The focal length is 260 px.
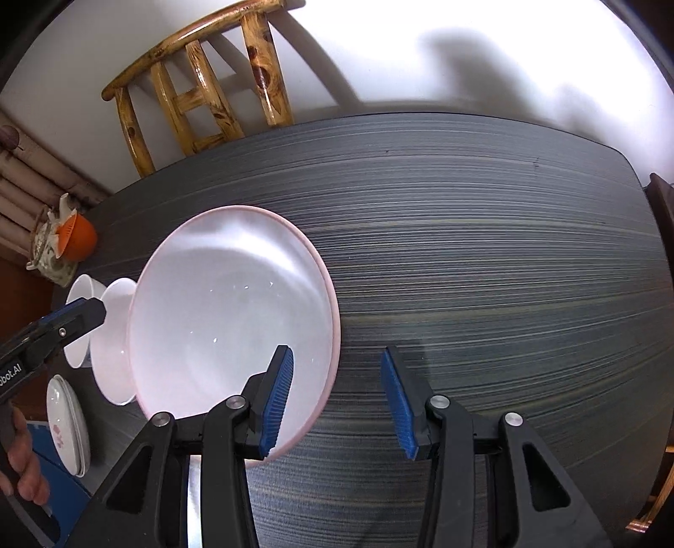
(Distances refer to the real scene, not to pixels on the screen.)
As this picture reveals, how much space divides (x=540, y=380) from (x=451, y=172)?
0.651ft

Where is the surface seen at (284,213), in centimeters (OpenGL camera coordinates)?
(-4.7, 6.7, -23.1)

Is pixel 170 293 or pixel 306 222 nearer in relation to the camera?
pixel 170 293

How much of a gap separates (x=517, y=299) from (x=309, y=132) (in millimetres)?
267

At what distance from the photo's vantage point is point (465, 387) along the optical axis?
0.162 meters

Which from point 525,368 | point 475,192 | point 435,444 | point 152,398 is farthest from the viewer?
point 475,192

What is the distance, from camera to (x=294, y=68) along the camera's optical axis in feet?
1.040

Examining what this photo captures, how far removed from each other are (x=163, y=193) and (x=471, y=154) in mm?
384

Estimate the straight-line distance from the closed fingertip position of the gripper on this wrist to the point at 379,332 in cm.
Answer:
6.5

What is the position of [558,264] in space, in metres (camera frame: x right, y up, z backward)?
(0.197, 0.019, -0.166)

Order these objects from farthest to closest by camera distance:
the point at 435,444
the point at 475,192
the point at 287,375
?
the point at 475,192
the point at 287,375
the point at 435,444

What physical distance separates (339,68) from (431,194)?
11.98 inches

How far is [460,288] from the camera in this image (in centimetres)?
18.2

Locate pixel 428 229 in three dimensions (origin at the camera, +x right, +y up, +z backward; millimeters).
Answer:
(76, 46, -200)

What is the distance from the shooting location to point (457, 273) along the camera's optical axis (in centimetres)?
18.5

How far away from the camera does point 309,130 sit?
0.258 m

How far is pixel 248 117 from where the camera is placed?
1.395 feet

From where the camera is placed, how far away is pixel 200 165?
0.284 metres

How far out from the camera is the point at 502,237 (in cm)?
18.4

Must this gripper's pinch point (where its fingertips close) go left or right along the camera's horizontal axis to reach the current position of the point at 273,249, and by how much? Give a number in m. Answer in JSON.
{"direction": "left", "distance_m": 0.040}

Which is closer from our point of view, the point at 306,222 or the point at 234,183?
the point at 306,222

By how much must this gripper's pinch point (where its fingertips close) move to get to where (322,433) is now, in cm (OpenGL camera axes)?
(-1.0, -7.4, -4.4)

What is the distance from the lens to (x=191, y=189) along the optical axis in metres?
0.273

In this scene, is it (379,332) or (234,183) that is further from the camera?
(234,183)

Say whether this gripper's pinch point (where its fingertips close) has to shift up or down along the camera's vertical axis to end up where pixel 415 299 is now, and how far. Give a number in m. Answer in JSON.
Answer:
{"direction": "up", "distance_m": 0.026}

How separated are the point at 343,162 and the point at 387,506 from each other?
308mm

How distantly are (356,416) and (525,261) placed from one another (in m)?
0.185
